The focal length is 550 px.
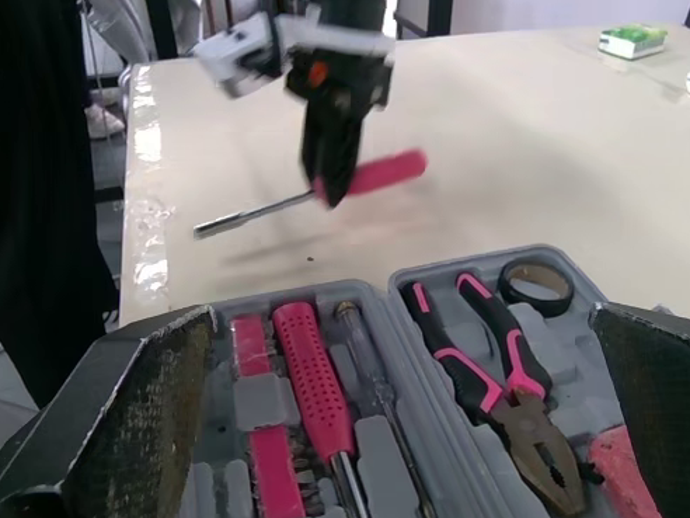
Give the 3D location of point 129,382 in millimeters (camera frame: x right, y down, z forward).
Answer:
(-26, 15, 66)

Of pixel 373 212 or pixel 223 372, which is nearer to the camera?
pixel 223 372

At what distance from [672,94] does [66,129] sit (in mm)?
788

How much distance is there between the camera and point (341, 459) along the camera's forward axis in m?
0.24

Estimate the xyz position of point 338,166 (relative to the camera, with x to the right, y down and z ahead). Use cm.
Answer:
(-0.4, -6.1, 36.9)

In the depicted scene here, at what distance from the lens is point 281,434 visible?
0.25 meters

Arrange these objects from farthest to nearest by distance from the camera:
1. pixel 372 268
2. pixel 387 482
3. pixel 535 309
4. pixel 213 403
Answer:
pixel 372 268 > pixel 535 309 > pixel 213 403 > pixel 387 482

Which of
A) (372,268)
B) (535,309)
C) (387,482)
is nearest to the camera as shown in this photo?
(387,482)

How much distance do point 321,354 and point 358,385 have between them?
26 mm

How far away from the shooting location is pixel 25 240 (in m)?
0.79

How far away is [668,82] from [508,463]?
2.058 ft

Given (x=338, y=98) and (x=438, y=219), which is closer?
(x=338, y=98)

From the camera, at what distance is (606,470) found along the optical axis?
229 millimetres

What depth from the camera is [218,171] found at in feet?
1.58

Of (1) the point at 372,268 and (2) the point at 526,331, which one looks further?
(1) the point at 372,268

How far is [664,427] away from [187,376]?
72mm

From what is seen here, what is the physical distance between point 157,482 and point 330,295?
0.25 m

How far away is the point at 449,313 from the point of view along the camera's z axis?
0.32 m

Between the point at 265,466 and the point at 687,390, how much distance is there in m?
0.20

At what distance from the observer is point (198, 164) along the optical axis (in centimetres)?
49.3

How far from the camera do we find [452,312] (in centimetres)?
32.3

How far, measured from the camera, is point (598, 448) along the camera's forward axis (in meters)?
0.24

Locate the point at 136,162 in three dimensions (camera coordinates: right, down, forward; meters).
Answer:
(-0.189, -0.087, 0.501)
